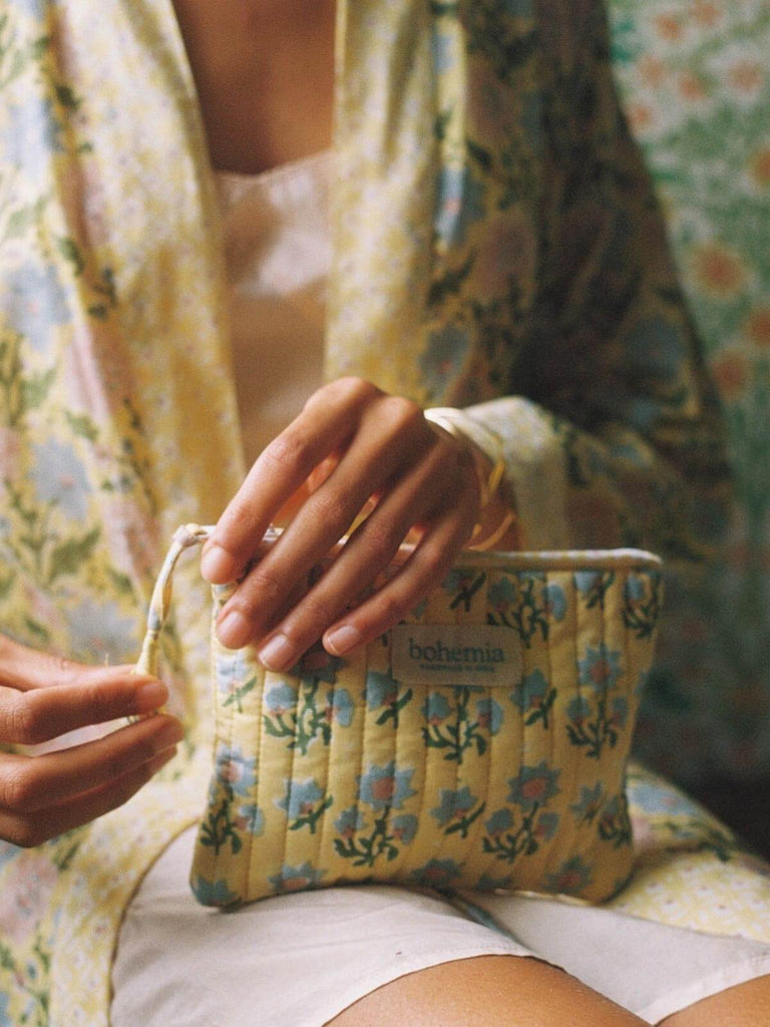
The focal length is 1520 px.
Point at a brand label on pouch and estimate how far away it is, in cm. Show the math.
Location: (456, 654)
Edge pixels: (391, 652), (520, 657)
Size in pixels = sqrt((520 - 391)**2 + (657 - 652)**2) = 129 px
Physical size ~ 5.0 cm
Depth = focal length * physical size / size in pixels = 1520 * 5.0 / 129 = 58.9 cm
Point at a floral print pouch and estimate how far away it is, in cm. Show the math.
Location: (438, 739)
Edge pixels: (205, 813), (648, 666)
Size in pixels = sqrt((648 - 205)**2 + (813 - 666)**2) = 467 px
Physical size ~ 18.1 cm
Depth = focal length * physical size / size in pixels = 1520 * 18.1 / 467 = 58.9 cm
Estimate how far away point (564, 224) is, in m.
0.829
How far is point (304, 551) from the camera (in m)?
0.550
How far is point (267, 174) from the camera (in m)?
0.713
